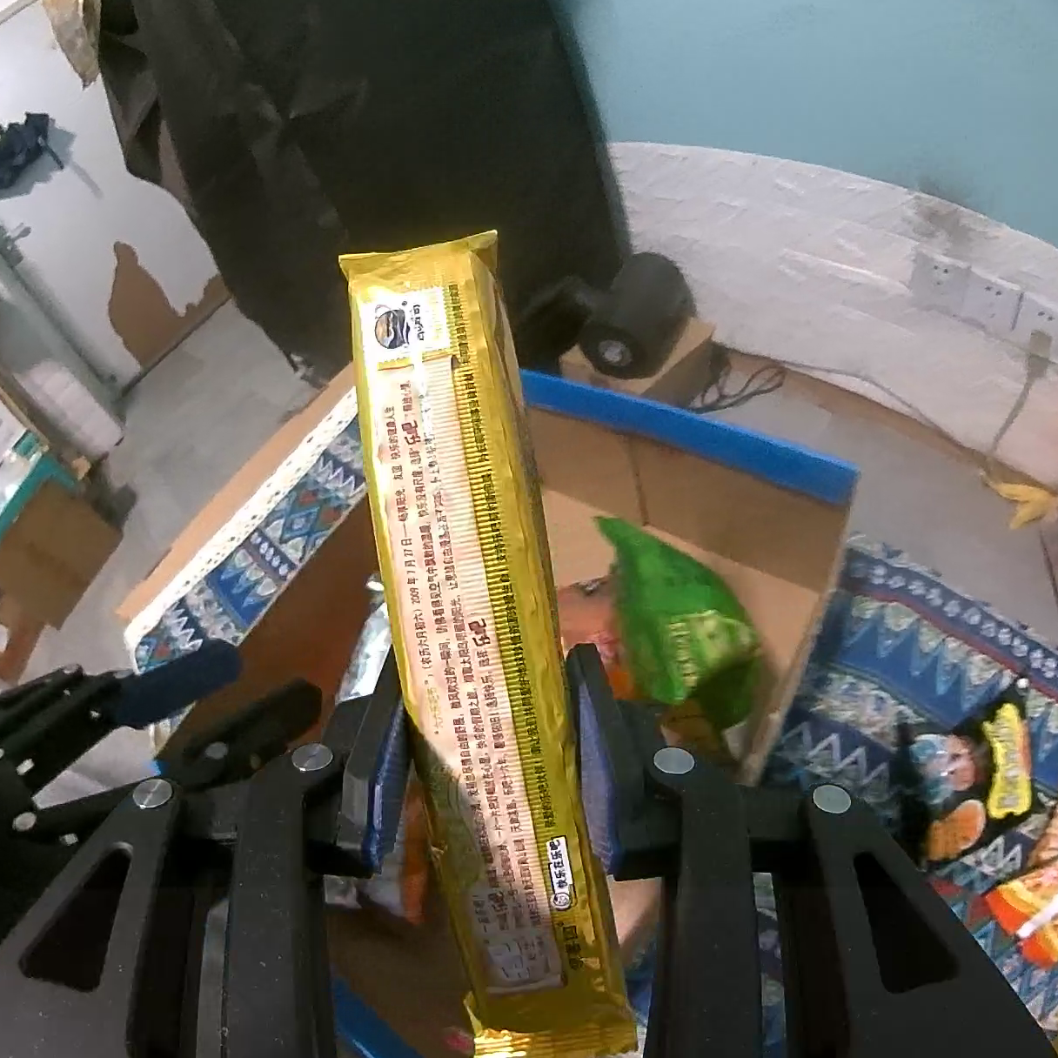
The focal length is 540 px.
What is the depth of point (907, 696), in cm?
21.0
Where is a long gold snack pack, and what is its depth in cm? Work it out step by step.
Pixel: (451, 470)
Opposite edges: (399, 669), (558, 641)
Apparent size = sqrt((558 - 399)**2 + (669 - 641)**2) = 161 px
Actual size ~ 2.9 cm
Depth = focal length * actual size / apparent size = 540 * 2.9 / 161 = 9.7 cm
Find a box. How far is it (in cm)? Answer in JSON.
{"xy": [760, 509], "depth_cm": 25.0}
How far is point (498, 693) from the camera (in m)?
0.091
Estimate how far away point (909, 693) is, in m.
0.211
